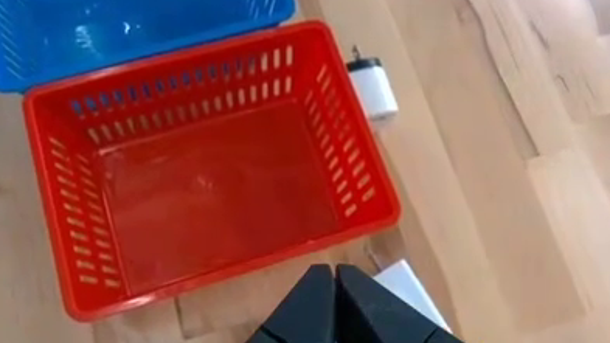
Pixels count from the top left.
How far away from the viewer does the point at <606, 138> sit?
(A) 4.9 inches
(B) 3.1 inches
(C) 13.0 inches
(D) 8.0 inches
(C)
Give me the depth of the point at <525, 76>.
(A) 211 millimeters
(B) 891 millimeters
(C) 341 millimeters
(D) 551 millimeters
(C)
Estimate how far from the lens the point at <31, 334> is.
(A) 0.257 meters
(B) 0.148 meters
(A)
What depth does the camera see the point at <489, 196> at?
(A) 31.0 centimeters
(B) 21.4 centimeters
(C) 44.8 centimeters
(A)
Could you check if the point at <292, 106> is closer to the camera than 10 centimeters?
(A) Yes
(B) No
(B)
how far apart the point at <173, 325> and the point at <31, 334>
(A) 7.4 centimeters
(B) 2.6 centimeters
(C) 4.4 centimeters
(A)
